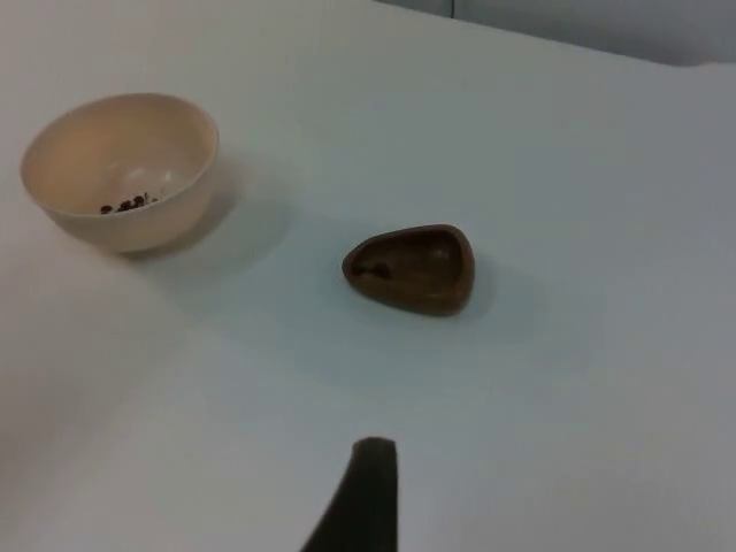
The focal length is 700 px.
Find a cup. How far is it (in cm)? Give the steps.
Position in the image: (411, 268)
Endpoints: (342, 270), (474, 270)
Apparent span = 474 - 342 = 132 px
Physical span: about 9.5 cm
Distance = focal length * physical span / apparent span = 700 * 9.5 / 132 = 50.4 cm
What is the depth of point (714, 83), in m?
0.673
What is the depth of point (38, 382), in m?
0.476
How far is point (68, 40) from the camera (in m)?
0.771
